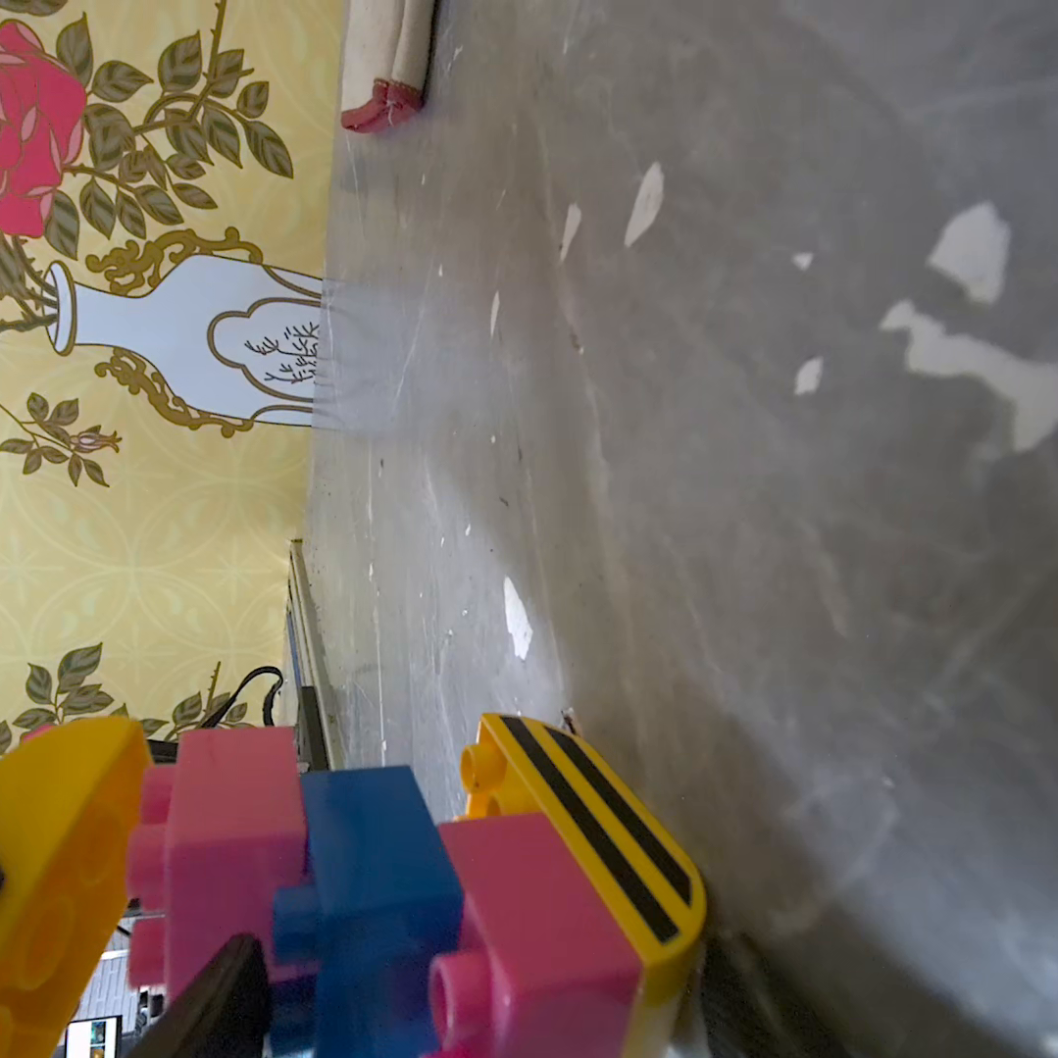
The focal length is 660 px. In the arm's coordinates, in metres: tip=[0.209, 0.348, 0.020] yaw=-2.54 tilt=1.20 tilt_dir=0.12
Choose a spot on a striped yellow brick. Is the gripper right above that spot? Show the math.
Striped yellow brick: pixel (618, 846)
Where the gripper would land: (483, 969)
Error right in the image ≈ 0.012 m
Error up in the image ≈ 0.018 m
Image right, in the arm's axes = (cos(yaw), sin(yaw)) = (cos(-2.54), sin(-2.54)) = (-0.824, -0.566)
Image up, in the arm's axes = (-sin(yaw), cos(yaw)) = (0.566, -0.824)
Move = error right · image right + error up · image up = 0.012 · (-0.824, -0.566) + 0.018 · (0.566, -0.824) = (0.000, -0.022) m
Goal = tip + move = (0.209, 0.348) + (0.000, -0.022) = (0.209, 0.326) m
Length of the move = √(0.000² + (-0.022)²) = 0.022 m
Lined up (within 0.02 m)? 0.022 ≥ 0.02, so no
